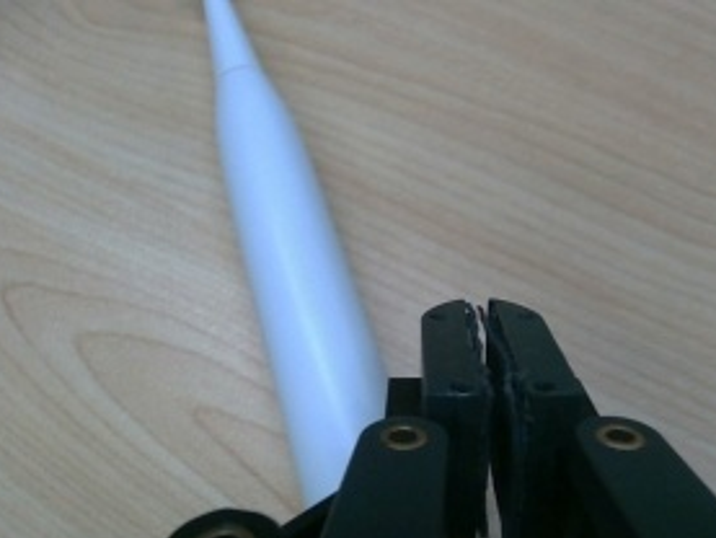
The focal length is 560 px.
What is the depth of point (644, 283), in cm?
15.4
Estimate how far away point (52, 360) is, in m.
0.143
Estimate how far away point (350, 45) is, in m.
0.194
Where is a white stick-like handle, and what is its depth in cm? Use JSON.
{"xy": [324, 355], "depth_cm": 12.9}
